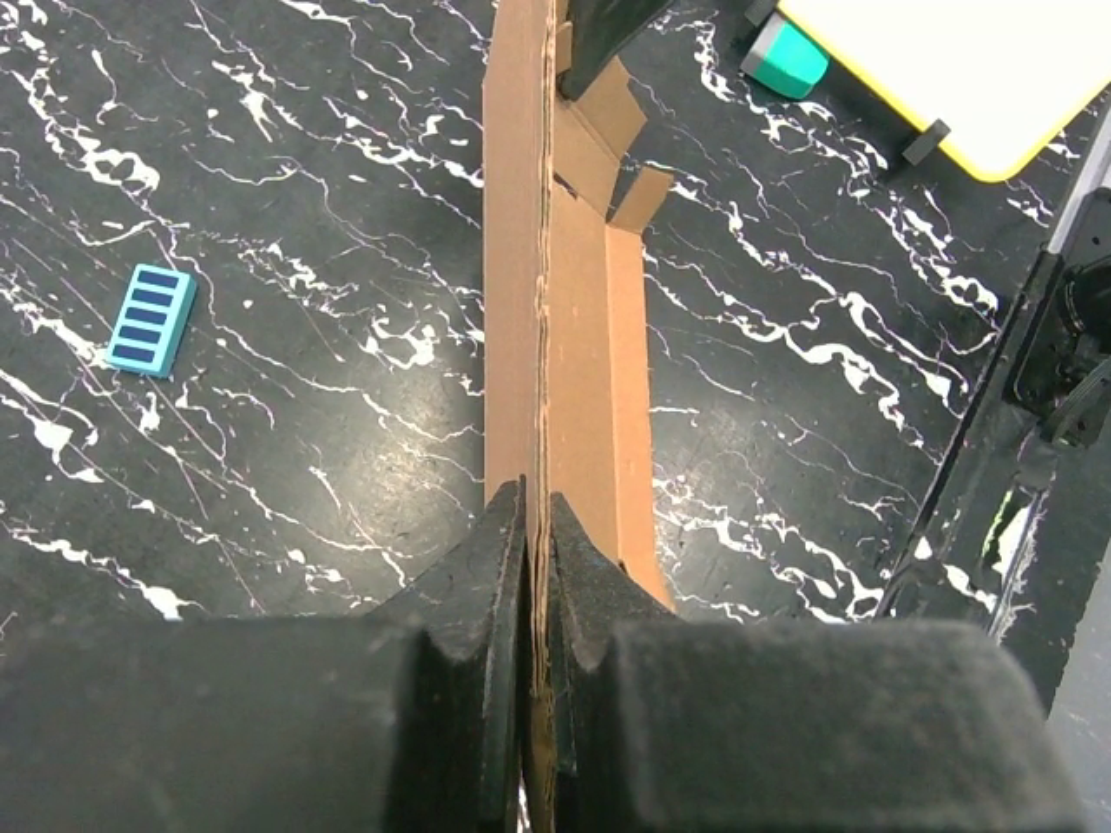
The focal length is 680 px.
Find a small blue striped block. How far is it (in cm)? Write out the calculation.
Position in the image: (148, 330)
Opposite edges: (135, 372), (167, 269)
Span in pixels = sqrt((167 - 135)**2 + (372 - 269)**2) = 108 px
Actual span ~ 6.0 cm
Distance from the camera = focal length * actual span / span in pixels = 680 * 6.0 / 108 = 37.8 cm
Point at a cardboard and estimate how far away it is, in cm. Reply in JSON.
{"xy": [568, 429], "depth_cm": 31.6}
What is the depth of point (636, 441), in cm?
37.8
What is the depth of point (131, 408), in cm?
36.7
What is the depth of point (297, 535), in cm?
36.7
